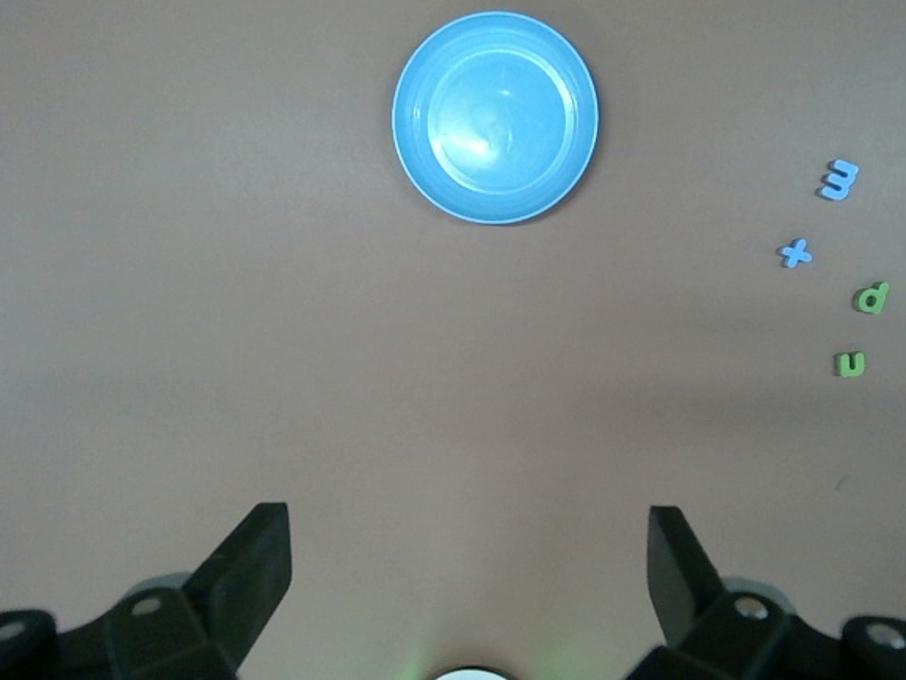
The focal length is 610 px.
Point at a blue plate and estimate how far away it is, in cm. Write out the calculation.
Pixel: (496, 104)
Opposite edges: (495, 11), (495, 223)
Size in the image = 223 - 11 = 212 px
True size ~ 19.9 cm
Depth = focal length * true size / size in the image = 610 * 19.9 / 212 = 57.3 cm
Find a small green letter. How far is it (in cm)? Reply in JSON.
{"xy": [869, 300], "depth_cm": 60.6}
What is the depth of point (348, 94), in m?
0.614
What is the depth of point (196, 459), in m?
0.684
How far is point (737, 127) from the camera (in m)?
0.593
